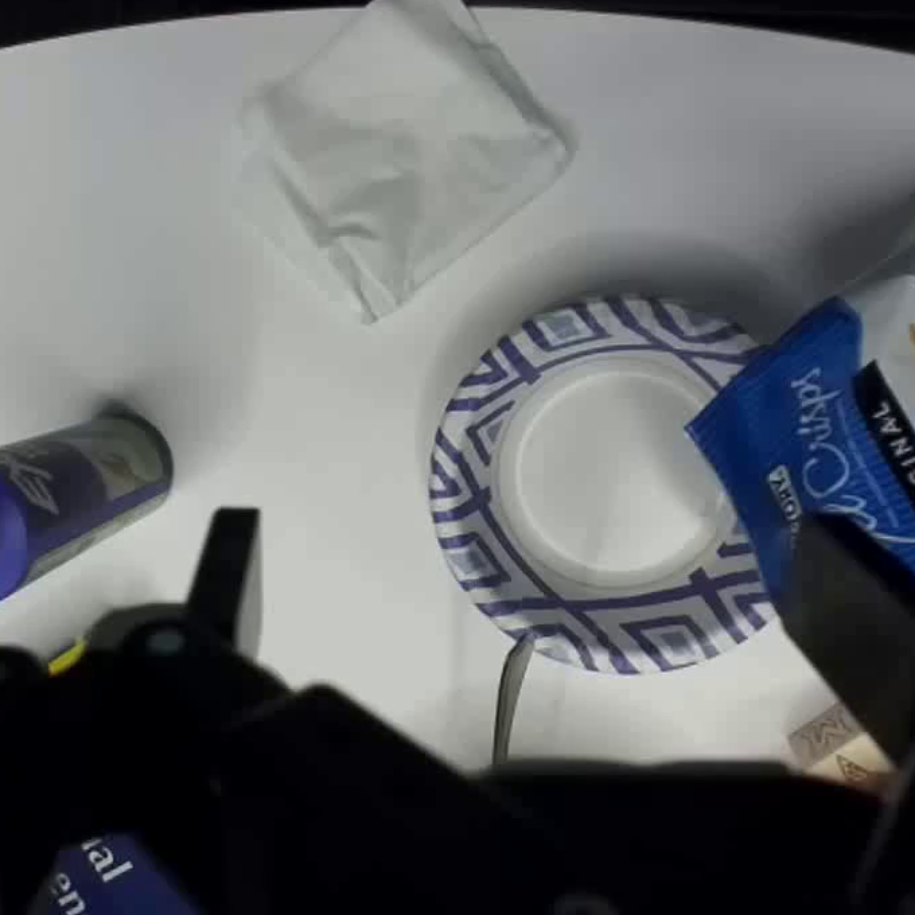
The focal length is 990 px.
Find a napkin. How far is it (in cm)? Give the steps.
Pixel: (411, 148)
Opposite edges: (276, 243), (506, 56)
Span in pixels = sqrt((506 - 276)^2 + (243 - 56)^2) = 296 px
Physical span: about 12.2 cm
Depth = focal length * physical span / span in pixels = 990 * 12.2 / 296 = 40.8 cm
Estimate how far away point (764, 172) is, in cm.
39.2
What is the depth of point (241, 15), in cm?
42.5
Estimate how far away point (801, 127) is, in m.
0.387
